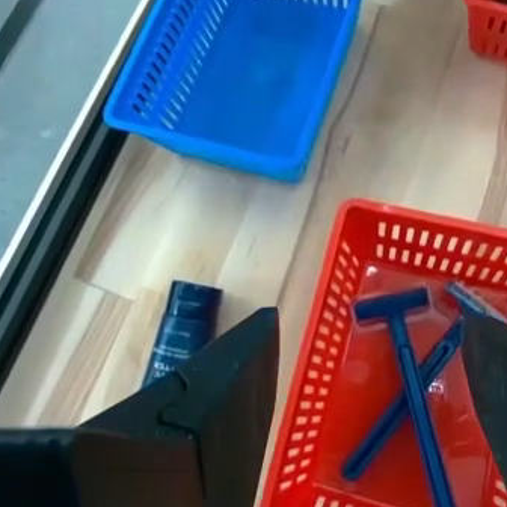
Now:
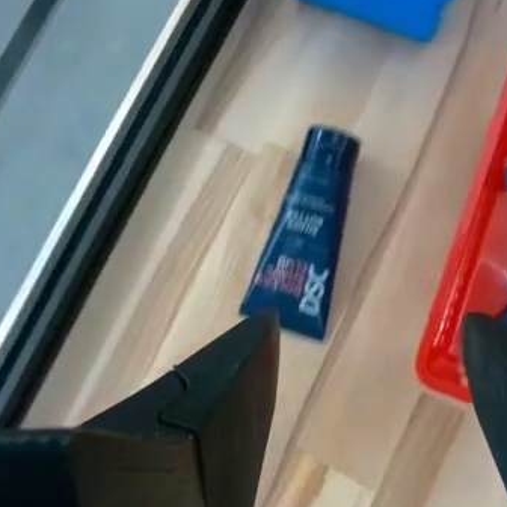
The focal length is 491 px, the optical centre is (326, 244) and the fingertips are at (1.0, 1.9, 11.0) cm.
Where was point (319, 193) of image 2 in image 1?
[183, 345]
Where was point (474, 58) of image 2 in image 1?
[326, 198]
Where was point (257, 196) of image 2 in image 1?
[134, 341]
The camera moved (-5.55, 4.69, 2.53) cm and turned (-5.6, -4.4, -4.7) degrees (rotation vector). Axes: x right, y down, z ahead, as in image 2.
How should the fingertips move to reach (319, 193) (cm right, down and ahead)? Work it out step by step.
Match in image 1: (183, 345)
Lens distortion: small
Without the rotation = (183, 345) rotated by (5.6, 4.4, 4.7) degrees = (219, 284)
Parallax in x = 219 − 319 = -100 px
Pixels from centre = 219 − 326 = -107 px
Depth = (focal length × move right − pixels from centre × move ahead) / parallax = (491 × (-5.55) − (-107) × 2.53) / (-100) = (-2725.05 − (-270.71)) / (-100) = -2454.34 / (-100) = 24.5 cm
Right of the camera = (x − centre x) × depth / focal length = (319 − 326) × 24.5 / 491 = -0.3 cm
Down from the camera = (y − centre y) × depth / focal length = (193 − 244) × 24.5 / 491 = -2.5 cm
From the fingertips = (right, down, depth) − fingertips = (-0.3, -2.5, 24.5) − (1.0, 1.9, 11.0) = (-1.3, -4.4, 13.5) cm
Between the fingers? no
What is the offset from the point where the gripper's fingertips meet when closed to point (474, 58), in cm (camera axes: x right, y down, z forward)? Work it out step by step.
Match in image 1: (326, 198)
Lens distortion: small
Without the rotation = (326, 198) rotated by (5.6, 4.4, 4.7) degrees = (370, 151)
Parallax in x = 370 − 474 = -104 px
Pixels from centre = 370 − 326 = 44 px
Depth = (focal length × move right − pixels from centre × move ahead) / parallax = (491 × (-5.55) − 44 × 2.53) / (-104) = (-2725.05 − 111.32) / (-104) = -2836.37 / (-104) = 27.3 cm
Right of the camera ≈ 8.3 cm
Down from the camera ≈ -10.5 cm
From the fingertips = (right, down, depth) − fingertips = (8.3, -10.5, 27.3) − (1.0, 1.9, 11.0) = (7.3, -12.4, 16.3) cm
Between the fingers? no
